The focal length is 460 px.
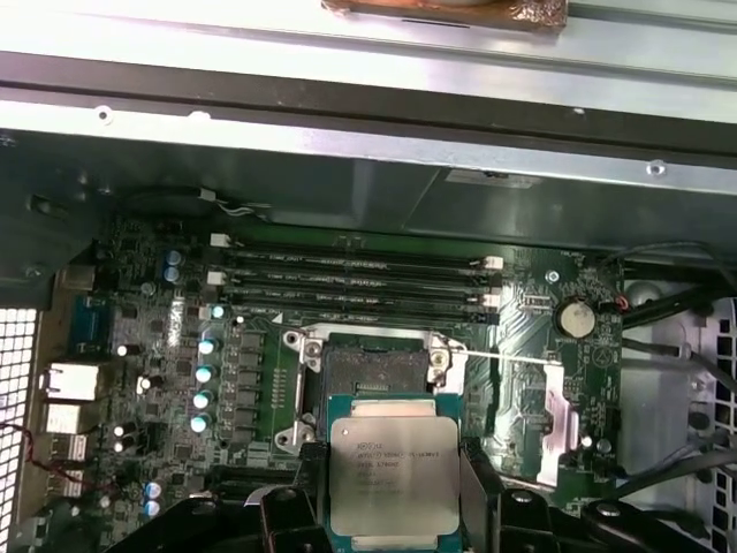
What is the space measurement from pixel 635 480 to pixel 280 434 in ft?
0.61

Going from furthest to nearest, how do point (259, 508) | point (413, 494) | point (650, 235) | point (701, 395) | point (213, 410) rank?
point (701, 395)
point (213, 410)
point (650, 235)
point (413, 494)
point (259, 508)

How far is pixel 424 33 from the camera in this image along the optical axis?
0.29 metres

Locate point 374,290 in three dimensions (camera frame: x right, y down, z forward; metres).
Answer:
(0.005, 0.005, 0.256)

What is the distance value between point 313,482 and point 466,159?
97 mm

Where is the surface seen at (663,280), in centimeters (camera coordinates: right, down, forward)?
(18.7, 0.0, 28.4)

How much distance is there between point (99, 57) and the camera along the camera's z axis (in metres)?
0.28

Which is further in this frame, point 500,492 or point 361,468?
point 361,468

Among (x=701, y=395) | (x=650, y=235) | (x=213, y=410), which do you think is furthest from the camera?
(x=701, y=395)

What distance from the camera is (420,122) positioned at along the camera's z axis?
0.368 feet

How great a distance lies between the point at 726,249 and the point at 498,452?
6.25 inches

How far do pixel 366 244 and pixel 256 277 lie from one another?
6.4 centimetres

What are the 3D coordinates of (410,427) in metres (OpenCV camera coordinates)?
(0.015, 0.049, 0.152)

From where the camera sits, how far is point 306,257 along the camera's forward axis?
257mm

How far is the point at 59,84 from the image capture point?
108 millimetres

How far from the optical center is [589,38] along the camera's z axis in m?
0.29

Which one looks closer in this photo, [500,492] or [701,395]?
[500,492]

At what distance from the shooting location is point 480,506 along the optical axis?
0.12 meters

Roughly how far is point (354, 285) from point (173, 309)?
101mm

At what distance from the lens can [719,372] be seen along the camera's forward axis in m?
0.26

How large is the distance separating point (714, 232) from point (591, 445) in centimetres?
13.1

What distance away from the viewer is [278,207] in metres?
0.22

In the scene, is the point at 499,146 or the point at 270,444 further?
the point at 270,444
